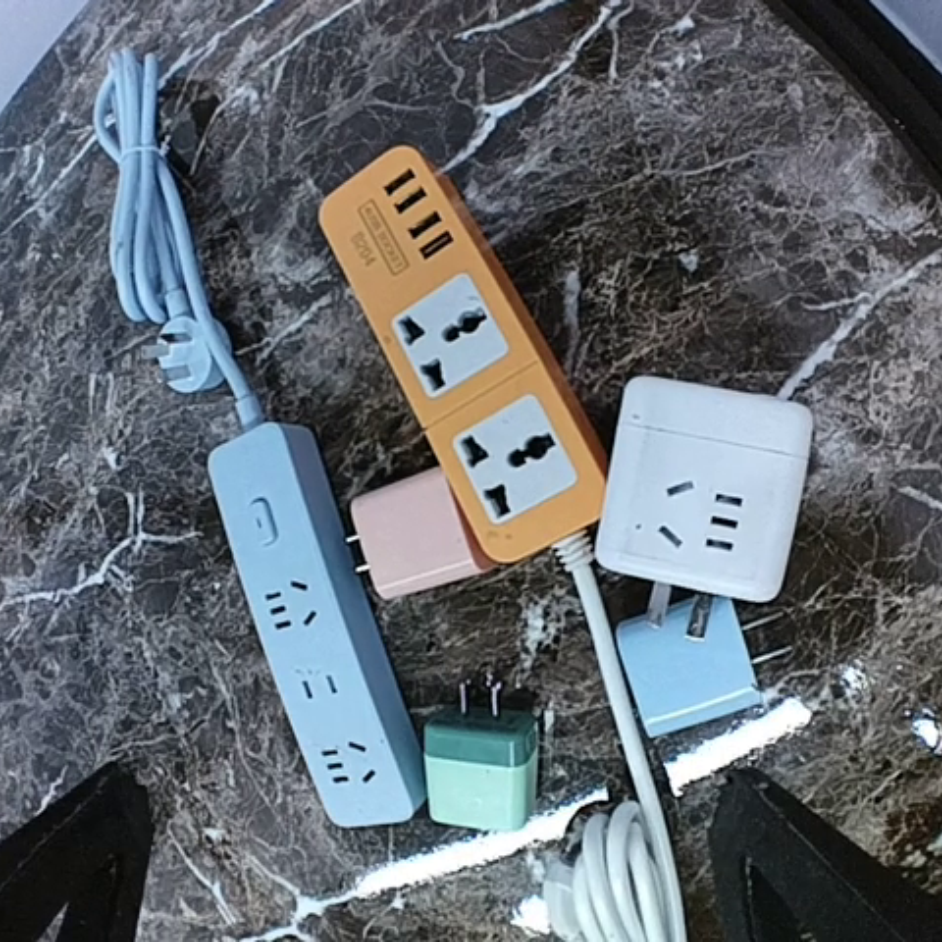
Assuming identical actual sizes, which would cover fewer pixels: the white cube socket or the blue-grey power strip at (309, 628)? Format: JSON
=> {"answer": "the blue-grey power strip"}
From the camera's view, can you rule out the orange power strip at (460, 383) being to the right of the blue-grey power strip at (309, 628)? Format: JSON
=> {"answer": "no"}
Between the blue-grey power strip at (309, 628) and the white cube socket, which would max() with key set to pixel x return, the white cube socket or the blue-grey power strip at (309, 628)? Format: JSON
=> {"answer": "the white cube socket"}
Does the white cube socket come before or after the image centre in a left-to-right scan? Format: JSON
=> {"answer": "after"}
If the photo is rotated 90 degrees clockwise, which ends up farther right: the blue-grey power strip at (309, 628) or the orange power strip at (460, 383)? Format: JSON
=> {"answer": "the orange power strip"}
Does the white cube socket fail to be nearer the lens than the blue-grey power strip at (309, 628)? Format: JSON
=> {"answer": "no"}
